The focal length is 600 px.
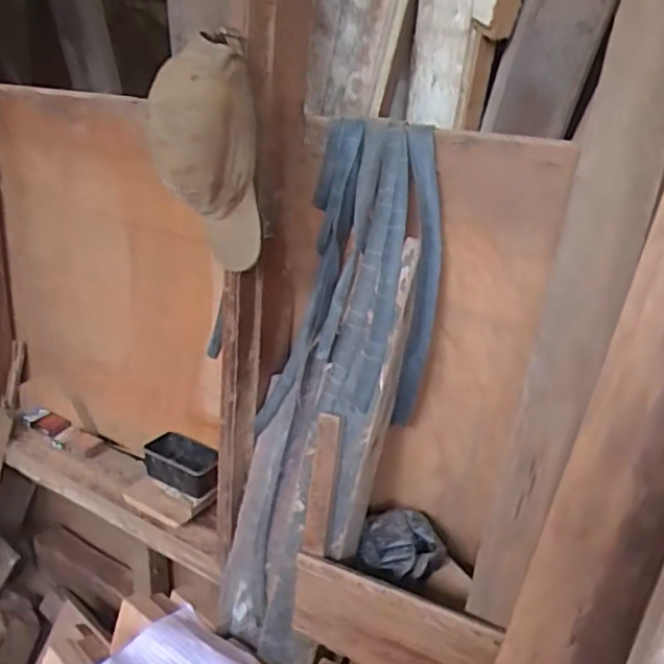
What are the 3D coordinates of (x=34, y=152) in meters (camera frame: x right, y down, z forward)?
(-0.510, -0.308, 1.027)

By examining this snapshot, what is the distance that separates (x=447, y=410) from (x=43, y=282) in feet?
2.719

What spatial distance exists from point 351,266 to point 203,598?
64.1 centimetres

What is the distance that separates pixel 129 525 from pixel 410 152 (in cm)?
78.1

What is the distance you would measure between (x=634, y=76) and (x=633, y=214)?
0.459ft

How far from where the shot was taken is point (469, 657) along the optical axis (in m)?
0.683

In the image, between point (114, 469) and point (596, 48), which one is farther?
point (114, 469)

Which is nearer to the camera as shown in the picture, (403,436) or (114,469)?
(403,436)

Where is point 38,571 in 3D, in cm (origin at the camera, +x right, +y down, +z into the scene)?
(-63.4, 51.7, 128.9)

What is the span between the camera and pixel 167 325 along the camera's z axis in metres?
1.079

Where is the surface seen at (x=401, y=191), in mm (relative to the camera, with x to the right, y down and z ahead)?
(89, -180, 768)

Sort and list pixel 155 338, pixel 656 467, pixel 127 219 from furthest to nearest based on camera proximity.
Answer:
pixel 155 338 > pixel 127 219 > pixel 656 467

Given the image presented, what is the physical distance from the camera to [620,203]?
61.6 centimetres

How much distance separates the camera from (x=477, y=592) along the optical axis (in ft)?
2.287

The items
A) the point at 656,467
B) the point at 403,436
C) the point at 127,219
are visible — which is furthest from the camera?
the point at 127,219

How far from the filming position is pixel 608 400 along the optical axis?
0.483 m

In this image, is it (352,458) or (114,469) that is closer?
(352,458)

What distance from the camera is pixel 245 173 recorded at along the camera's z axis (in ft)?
2.125

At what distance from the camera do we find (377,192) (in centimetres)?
77.9

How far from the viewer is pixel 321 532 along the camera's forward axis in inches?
31.28

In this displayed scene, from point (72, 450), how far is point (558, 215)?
97.8 cm

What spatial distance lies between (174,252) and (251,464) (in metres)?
0.369

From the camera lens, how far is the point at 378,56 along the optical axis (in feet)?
2.605
